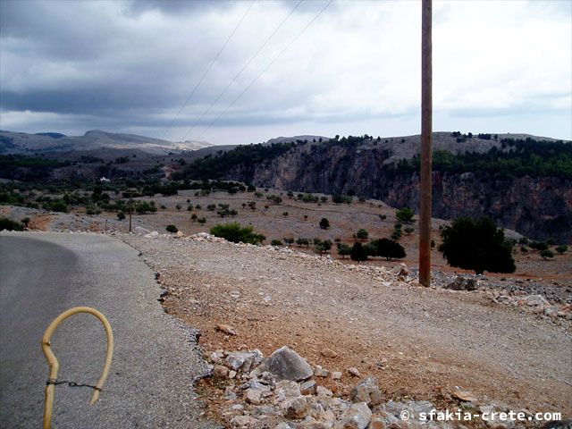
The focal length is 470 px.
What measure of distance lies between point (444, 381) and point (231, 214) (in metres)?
45.2

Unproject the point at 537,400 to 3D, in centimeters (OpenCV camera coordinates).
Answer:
(324, 240, 602)

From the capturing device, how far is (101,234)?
1811 cm

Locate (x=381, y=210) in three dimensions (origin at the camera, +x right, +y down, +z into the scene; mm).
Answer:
(13054, -552, 64062)

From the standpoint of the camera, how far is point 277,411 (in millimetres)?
4281

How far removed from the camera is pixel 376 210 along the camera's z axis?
6319cm

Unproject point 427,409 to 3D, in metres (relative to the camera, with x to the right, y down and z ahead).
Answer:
(1.55, 2.14, 5.12)

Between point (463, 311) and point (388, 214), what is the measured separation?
169 feet

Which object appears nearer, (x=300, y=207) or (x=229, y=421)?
(x=229, y=421)

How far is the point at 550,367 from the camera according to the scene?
739 cm

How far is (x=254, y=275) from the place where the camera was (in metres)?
10.1

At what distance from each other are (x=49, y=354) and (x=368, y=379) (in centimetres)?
355

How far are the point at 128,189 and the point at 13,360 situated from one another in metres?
62.5

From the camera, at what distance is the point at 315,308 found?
828 cm

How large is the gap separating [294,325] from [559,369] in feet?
14.1

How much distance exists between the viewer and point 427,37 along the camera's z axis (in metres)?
11.4

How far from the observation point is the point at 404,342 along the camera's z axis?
7191mm

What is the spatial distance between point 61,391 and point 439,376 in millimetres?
4487

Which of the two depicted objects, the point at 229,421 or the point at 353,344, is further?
the point at 353,344

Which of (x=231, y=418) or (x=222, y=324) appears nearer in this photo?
(x=231, y=418)

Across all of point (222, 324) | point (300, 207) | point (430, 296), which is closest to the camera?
point (222, 324)

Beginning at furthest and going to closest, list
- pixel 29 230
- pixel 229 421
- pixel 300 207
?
pixel 300 207 → pixel 29 230 → pixel 229 421

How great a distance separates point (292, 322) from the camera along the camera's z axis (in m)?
7.30
